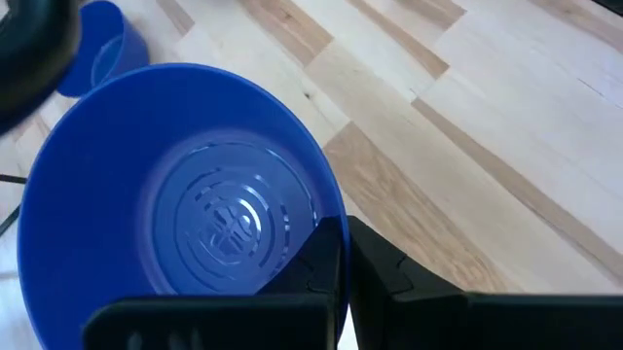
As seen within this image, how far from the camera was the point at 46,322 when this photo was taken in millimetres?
120

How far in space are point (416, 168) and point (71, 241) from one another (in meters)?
0.22

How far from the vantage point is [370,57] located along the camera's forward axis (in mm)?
285

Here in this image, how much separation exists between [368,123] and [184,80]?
0.611 ft

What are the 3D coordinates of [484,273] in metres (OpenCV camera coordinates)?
(0.122, 0.068, 0.225)

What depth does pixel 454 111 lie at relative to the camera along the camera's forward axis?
0.25 m

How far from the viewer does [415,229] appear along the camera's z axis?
0.806 ft

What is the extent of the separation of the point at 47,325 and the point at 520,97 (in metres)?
0.31

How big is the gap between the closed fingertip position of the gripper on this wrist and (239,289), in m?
0.07

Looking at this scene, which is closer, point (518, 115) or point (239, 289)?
point (239, 289)

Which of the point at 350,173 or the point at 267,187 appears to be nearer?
the point at 267,187

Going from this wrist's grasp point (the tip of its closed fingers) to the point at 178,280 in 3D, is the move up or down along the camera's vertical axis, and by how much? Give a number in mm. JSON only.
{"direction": "down", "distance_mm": 31}

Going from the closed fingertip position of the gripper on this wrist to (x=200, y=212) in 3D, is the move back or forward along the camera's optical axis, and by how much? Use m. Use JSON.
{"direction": "forward", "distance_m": 0.040}

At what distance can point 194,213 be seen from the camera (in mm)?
150

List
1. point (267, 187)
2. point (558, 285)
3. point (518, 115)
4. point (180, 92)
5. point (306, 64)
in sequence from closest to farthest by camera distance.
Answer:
point (180, 92)
point (267, 187)
point (558, 285)
point (518, 115)
point (306, 64)

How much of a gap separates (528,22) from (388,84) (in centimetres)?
11.4

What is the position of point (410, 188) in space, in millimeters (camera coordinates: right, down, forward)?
(77, 8, 253)

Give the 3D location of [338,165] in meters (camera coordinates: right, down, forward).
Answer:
(0.021, -0.011, 0.277)

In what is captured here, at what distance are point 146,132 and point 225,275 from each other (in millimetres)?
73

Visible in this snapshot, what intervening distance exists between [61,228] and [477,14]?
316 millimetres

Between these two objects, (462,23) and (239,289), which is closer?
(239,289)

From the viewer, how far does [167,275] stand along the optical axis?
15.3cm

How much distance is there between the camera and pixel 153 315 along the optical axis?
0.04 m

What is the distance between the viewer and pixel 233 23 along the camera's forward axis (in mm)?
348

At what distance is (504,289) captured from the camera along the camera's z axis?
219 millimetres

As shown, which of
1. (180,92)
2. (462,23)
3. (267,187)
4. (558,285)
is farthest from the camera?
(462,23)

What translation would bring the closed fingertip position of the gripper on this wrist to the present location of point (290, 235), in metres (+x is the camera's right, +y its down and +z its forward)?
(-0.020, 0.007, 0.031)
